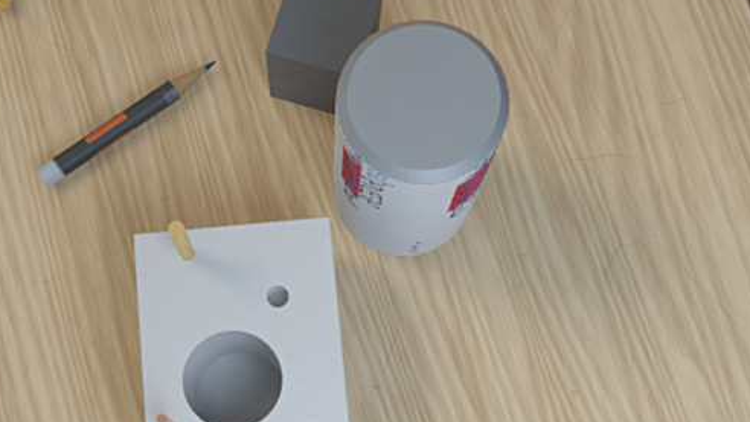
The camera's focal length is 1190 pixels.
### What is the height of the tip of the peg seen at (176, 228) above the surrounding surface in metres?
0.040

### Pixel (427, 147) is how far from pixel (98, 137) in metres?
0.189

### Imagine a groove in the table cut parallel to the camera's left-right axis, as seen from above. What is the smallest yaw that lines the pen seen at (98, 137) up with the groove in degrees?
36

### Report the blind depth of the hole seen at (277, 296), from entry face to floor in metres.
0.010

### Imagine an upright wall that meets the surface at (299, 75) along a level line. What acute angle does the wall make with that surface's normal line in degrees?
90

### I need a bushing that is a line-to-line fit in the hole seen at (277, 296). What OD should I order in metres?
0.009

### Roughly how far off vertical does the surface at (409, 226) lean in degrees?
0

